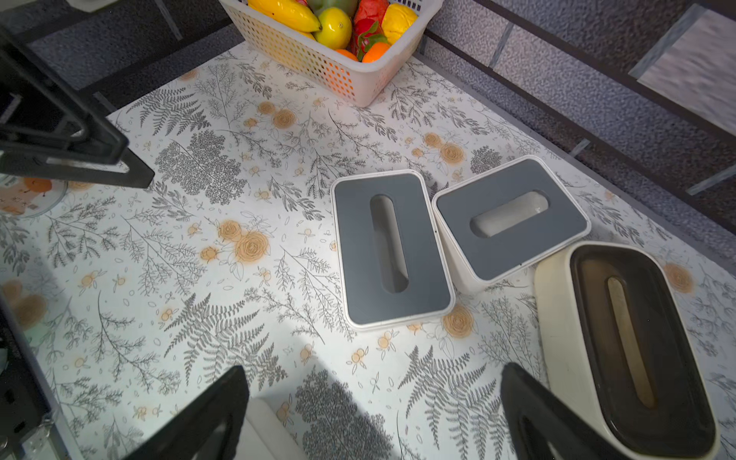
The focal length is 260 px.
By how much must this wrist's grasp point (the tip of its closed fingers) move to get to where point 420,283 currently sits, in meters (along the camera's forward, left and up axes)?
(0.195, -0.055, -0.003)

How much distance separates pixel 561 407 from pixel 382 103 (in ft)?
1.58

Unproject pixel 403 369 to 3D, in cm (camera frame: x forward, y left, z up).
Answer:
(31.0, -3.9, -15.4)

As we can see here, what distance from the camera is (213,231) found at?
36.4 cm

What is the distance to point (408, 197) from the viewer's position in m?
0.34

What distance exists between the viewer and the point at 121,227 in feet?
1.18

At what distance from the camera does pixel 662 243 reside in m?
0.39

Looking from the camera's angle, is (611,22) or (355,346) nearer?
(355,346)

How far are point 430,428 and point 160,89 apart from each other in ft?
2.14

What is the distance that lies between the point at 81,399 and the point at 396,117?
545 millimetres

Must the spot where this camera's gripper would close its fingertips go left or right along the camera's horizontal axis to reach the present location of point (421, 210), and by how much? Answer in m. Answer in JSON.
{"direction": "right", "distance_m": 0.063}

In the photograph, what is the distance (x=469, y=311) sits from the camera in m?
0.34

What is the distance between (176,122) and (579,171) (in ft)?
2.26

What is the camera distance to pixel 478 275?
0.981 feet

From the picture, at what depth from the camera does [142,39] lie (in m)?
0.45

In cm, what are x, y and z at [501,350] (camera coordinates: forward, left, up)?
(32.5, -16.4, -14.0)

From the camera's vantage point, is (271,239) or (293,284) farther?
(271,239)

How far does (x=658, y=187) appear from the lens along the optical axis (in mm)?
419

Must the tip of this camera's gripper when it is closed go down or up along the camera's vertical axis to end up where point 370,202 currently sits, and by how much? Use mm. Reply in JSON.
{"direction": "up", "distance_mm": 86}

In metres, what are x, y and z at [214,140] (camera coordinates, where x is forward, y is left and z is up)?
(0.424, 0.259, 0.142)

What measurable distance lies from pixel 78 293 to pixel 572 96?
0.76m

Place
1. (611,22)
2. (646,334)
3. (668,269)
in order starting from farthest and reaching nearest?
(668,269) → (611,22) → (646,334)

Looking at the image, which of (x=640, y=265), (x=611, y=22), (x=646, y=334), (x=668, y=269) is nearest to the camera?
(x=646, y=334)

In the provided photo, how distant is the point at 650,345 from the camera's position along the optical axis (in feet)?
0.88

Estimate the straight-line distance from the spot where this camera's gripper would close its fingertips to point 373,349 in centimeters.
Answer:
23.7

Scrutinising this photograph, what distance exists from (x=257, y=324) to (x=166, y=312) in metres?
0.11

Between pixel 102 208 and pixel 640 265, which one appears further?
pixel 102 208
